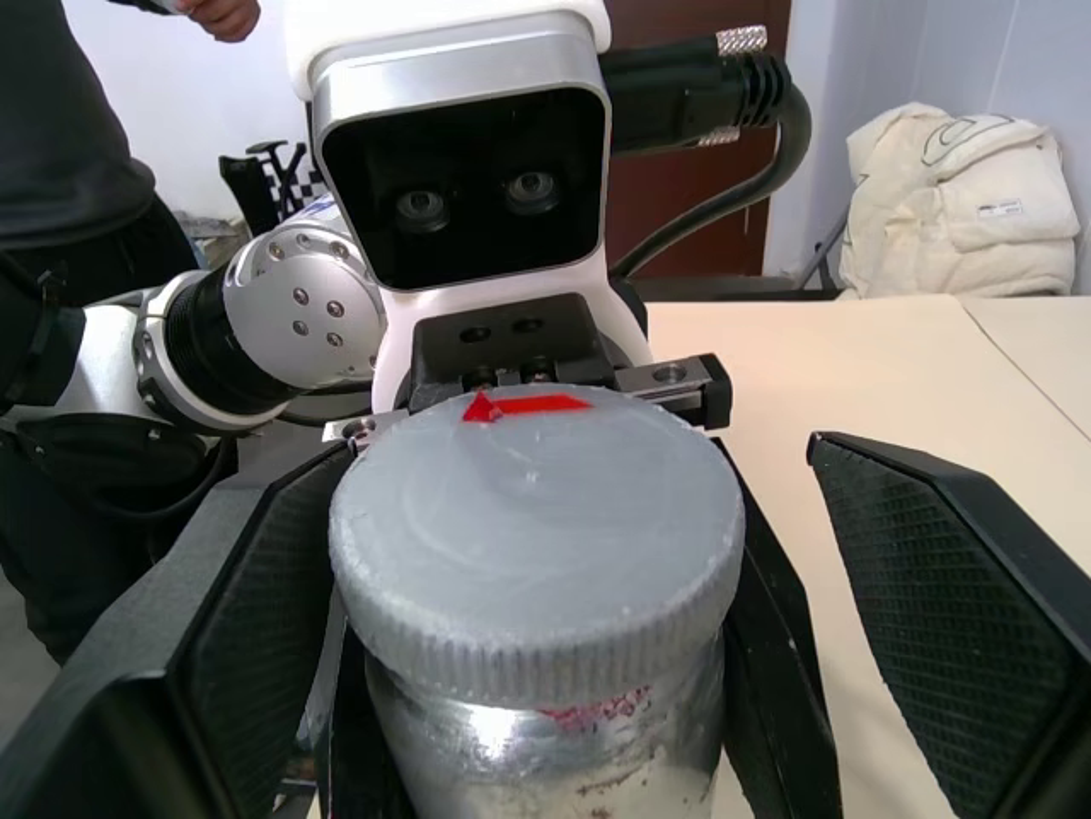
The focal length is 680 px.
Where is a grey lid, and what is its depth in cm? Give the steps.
Pixel: (532, 562)
Opposite edges: (331, 546), (742, 546)
Size in pixels = 742 − 331 = 411 px
Physical size ≈ 4.3 cm
Depth = focal length × physical size / size in pixels = 680 × 4.3 / 411 = 7.1 cm
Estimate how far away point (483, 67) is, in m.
0.086
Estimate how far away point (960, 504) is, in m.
0.068
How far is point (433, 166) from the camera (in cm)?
9.6
